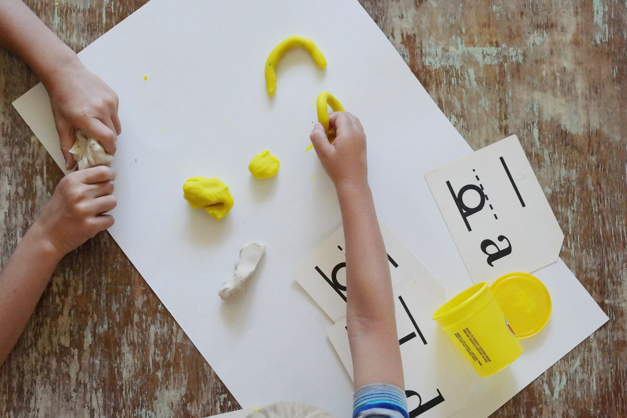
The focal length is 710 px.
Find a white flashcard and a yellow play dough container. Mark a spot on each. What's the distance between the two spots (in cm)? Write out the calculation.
White flashcard: pixel (333, 271), depth ≈ 76.8 cm
Yellow play dough container: pixel (480, 329), depth ≈ 72.3 cm
Difference across the image ≈ 15.7 cm
Depth difference = 76.8 − 72.3 = 4.5 cm
Total distance = √(difference across the image² + depth difference²) = √(15.7² + 4.5²) = 16.3 cm
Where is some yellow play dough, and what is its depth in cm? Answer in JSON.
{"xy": [282, 52], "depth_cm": 77.0}
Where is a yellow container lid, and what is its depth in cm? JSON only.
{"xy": [523, 302], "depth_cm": 76.2}
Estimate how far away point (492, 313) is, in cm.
72.4
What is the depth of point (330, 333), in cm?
76.1
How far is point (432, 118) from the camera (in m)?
0.776
